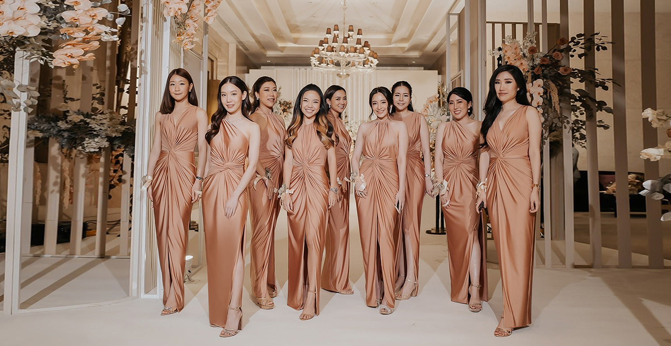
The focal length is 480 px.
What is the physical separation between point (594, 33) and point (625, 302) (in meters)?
2.79

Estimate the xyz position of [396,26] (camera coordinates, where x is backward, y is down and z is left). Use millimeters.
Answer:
(-11699, -3610, -1503)

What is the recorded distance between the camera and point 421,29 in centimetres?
1134

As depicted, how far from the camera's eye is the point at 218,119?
3371mm

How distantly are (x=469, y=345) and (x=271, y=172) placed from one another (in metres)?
2.06

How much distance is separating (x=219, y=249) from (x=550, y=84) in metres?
3.79

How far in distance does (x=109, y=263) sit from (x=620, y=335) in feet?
17.0

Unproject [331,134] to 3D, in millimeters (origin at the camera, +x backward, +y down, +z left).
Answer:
(-3637, -297, 28)

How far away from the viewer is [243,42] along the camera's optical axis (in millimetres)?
12561

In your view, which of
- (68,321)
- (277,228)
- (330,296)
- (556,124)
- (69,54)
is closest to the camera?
(69,54)

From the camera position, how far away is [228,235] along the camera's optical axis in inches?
127

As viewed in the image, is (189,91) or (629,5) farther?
(629,5)

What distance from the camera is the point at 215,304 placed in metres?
3.29

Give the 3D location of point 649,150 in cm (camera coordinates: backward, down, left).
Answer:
(-288, -14, -192)

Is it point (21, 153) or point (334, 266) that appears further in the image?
point (334, 266)

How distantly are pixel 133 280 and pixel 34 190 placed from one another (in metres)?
2.65

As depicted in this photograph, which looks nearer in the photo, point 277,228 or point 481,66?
point 481,66

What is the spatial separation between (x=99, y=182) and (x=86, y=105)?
93cm

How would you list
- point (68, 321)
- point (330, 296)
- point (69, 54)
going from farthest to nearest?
point (330, 296) → point (68, 321) → point (69, 54)

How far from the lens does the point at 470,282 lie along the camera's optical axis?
158 inches

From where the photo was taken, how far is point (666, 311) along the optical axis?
12.2 feet

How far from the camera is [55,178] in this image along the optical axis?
5796 mm

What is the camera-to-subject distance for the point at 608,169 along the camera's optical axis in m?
10.9
